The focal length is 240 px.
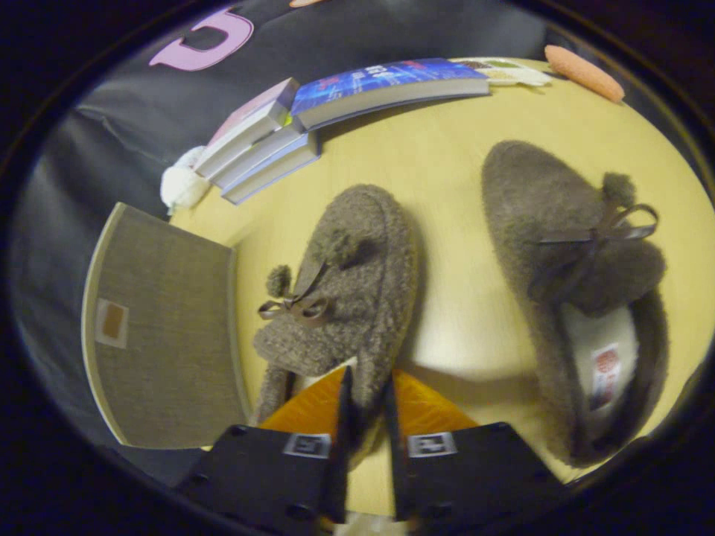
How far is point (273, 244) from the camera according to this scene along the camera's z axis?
26.1 centimetres

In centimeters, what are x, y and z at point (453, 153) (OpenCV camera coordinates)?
(9.4, -13.3, 20.6)

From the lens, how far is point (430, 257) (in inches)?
7.01

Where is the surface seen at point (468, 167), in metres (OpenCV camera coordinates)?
(0.101, -0.109, 0.193)

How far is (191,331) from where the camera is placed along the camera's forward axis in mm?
197

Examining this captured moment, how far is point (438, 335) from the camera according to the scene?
0.15 metres

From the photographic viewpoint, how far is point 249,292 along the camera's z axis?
0.25m

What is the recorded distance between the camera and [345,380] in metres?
0.12

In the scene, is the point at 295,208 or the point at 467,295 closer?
the point at 467,295

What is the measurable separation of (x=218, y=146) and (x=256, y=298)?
10.10 inches

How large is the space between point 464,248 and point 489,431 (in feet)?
0.47

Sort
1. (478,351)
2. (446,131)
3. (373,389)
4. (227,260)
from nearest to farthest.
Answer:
(373,389)
(478,351)
(446,131)
(227,260)

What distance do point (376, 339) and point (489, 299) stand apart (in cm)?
8.5

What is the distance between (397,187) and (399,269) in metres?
0.12

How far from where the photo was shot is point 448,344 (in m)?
0.15

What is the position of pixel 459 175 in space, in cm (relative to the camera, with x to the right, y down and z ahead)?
(9.1, -9.8, 19.4)

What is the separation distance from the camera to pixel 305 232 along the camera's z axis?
244mm

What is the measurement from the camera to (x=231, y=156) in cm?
27.2

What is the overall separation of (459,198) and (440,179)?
0.03 m

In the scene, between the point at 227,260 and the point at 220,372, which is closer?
the point at 220,372

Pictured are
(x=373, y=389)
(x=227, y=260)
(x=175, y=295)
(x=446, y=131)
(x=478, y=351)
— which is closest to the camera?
(x=373, y=389)

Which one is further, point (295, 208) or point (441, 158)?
point (295, 208)

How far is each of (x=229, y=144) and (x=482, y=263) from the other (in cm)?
33.4
